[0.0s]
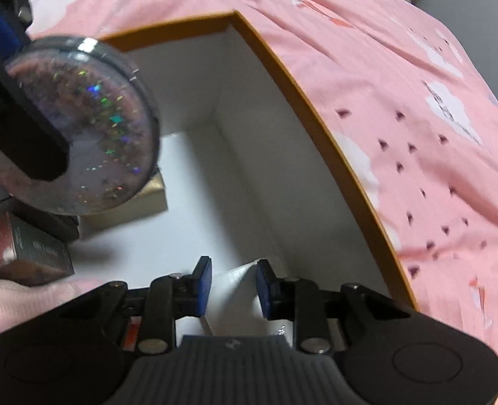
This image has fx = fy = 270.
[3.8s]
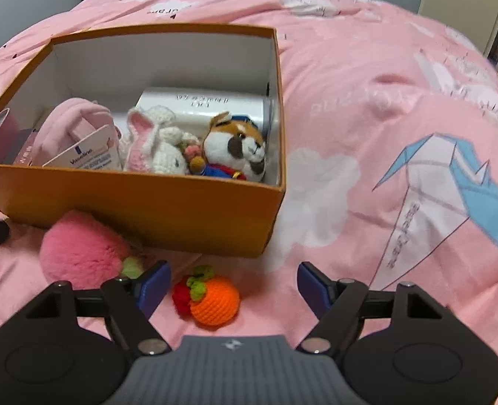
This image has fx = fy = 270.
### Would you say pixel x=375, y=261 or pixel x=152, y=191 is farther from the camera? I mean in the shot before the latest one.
pixel x=152, y=191

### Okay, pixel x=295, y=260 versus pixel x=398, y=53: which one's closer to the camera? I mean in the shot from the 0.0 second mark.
pixel x=295, y=260

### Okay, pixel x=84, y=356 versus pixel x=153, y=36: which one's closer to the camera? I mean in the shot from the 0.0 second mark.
pixel x=84, y=356

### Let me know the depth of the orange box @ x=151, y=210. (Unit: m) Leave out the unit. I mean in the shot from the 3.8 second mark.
0.183

